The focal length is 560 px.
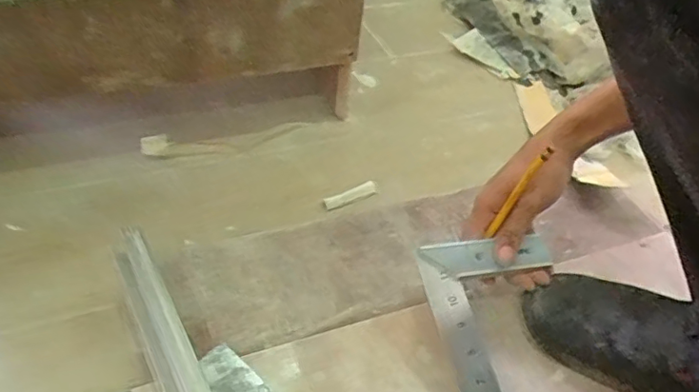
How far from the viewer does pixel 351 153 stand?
0.789 metres

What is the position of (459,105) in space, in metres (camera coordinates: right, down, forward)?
(0.186, -0.154, 0.938)

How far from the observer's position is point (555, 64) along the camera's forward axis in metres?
1.034

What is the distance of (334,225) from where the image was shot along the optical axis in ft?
2.082

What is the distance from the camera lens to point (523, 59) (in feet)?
3.460

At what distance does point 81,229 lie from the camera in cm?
66.0

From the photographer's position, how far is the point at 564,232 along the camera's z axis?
2.161ft

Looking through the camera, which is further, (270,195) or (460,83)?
(460,83)

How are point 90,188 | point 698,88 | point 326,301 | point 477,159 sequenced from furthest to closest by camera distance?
point 477,159
point 90,188
point 326,301
point 698,88

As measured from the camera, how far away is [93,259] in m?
0.635

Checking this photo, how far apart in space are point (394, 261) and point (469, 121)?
385mm

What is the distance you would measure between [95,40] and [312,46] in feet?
0.866

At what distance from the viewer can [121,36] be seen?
62.3cm

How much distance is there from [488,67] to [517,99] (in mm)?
103

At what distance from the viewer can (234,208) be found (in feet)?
2.314

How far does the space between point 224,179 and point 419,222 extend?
27.4cm

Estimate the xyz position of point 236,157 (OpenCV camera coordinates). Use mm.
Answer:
(-160, -55, 789)

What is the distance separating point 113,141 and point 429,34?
0.790 meters

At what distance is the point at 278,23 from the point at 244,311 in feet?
1.166

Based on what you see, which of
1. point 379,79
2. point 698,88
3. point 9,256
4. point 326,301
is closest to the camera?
point 698,88

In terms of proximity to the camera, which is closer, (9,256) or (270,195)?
(9,256)

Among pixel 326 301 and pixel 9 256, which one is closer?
pixel 326 301

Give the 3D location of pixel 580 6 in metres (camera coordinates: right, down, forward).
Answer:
(0.500, -0.411, 1.203)
